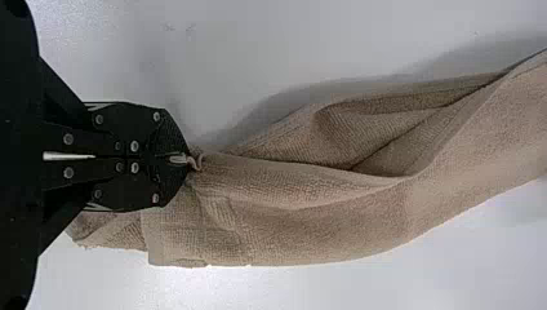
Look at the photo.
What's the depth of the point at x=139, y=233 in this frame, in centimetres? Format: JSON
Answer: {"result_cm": 20.7}
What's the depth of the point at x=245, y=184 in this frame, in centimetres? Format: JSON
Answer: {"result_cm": 21.2}
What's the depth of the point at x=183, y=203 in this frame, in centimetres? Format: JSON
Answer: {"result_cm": 21.5}
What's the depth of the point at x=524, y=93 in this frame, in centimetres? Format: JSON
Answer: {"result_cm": 24.2}
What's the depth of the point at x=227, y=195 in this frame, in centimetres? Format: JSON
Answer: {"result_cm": 21.4}
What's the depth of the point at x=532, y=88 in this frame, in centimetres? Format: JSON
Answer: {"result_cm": 24.4}
